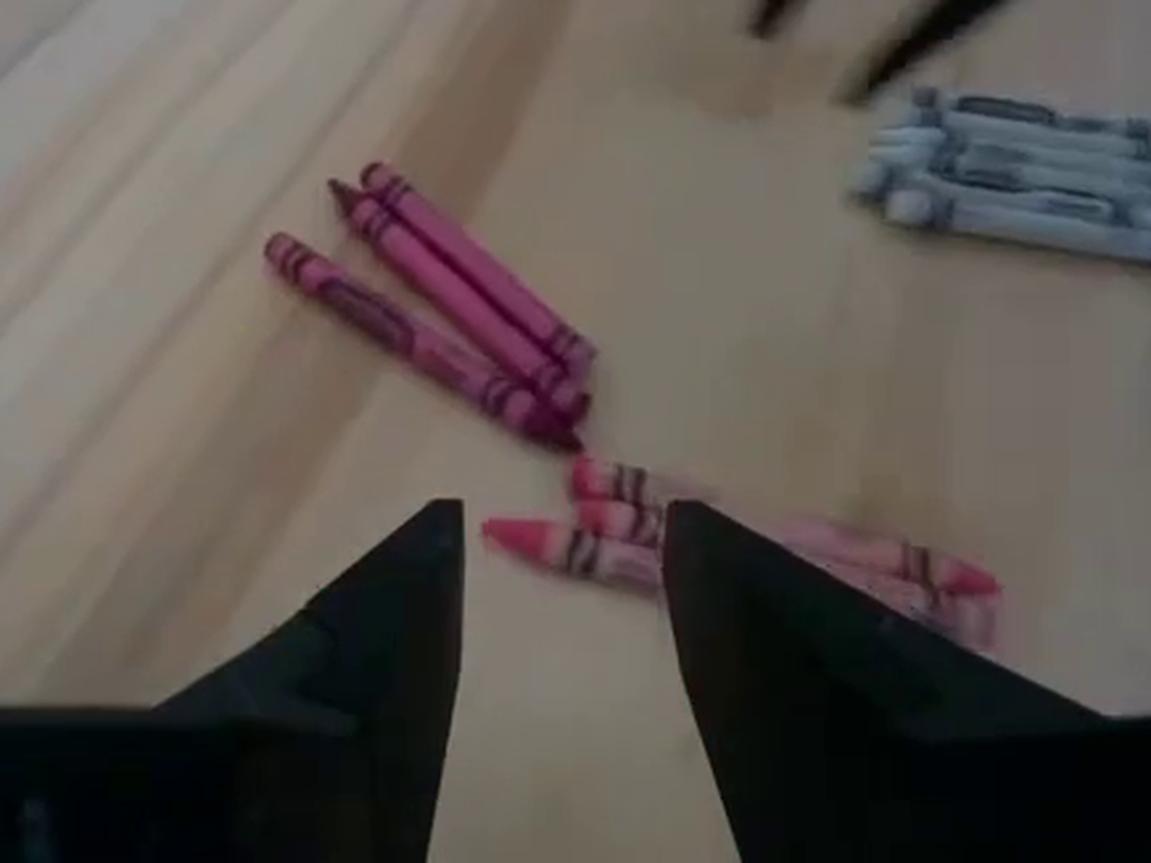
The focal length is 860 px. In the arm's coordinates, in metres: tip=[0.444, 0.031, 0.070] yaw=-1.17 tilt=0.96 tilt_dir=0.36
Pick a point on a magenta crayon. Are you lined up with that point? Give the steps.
Magenta crayon: pixel (439, 357)
Going straight down, the gripper lands at: (527, 694)
Error right in the image ≈ -0.020 m
Error up in the image ≈ 0.074 m
Image right, in the arm's axes = (cos(yaw), sin(yaw)) = (cos(-1.17), sin(-1.17)) = (0.390, -0.921)
Image up, in the arm's axes = (-sin(yaw), cos(yaw)) = (0.921, 0.390)
Move = error right × image right + error up × image up = -0.020 × (0.390, -0.921) + 0.074 × (0.921, 0.390) = (0.060, 0.047) m
Target = tip + move = (0.444, 0.031) + (0.060, 0.047) = (0.504, 0.078) m
Distance to move = √(0.060² + 0.047²) = 0.076 m
Lined up (within 0.02 m)? 0.076 ≥ 0.02, so no
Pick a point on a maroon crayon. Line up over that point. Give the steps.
Maroon crayon: pixel (373, 220)
Going straight down, the gripper lands at: (527, 694)
Error right in the image ≈ -0.039 m
Error up in the image ≈ 0.114 m
Image right, in the arm's axes = (cos(yaw), sin(yaw)) = (cos(-1.17), sin(-1.17)) = (0.390, -0.921)
Image up, in the arm's axes = (-sin(yaw), cos(yaw)) = (0.921, 0.390)
Move = error right × image right + error up × image up = -0.039 × (0.390, -0.921) + 0.114 × (0.921, 0.390) = (0.090, 0.080) m
Target = tip + move = (0.444, 0.031) + (0.090, 0.080) = (0.534, 0.111) m
Distance to move = √(0.090² + 0.080²) = 0.120 m
Lined up before the move (within 0.02 m)? 0.120 ≥ 0.02, so no
